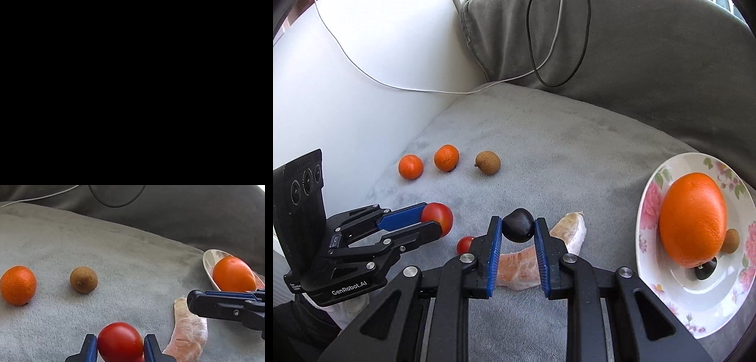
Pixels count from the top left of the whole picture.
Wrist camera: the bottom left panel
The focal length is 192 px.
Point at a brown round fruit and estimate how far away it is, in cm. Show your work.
Location: (83, 280)
Opposite edges: (75, 268), (91, 292)
Size in pixels = √((91 − 75)² + (292 − 268)²) = 29 px
True size ≈ 2.9 cm
Depth = focal length × true size / size in pixels = 192 × 2.9 / 29 = 19.2 cm
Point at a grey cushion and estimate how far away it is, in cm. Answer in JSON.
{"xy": [31, 239], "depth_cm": 22.8}
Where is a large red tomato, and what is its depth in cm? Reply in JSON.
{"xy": [120, 345], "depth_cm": 11.5}
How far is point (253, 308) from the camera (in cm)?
11.0
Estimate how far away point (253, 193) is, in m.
0.296
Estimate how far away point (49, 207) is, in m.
0.307
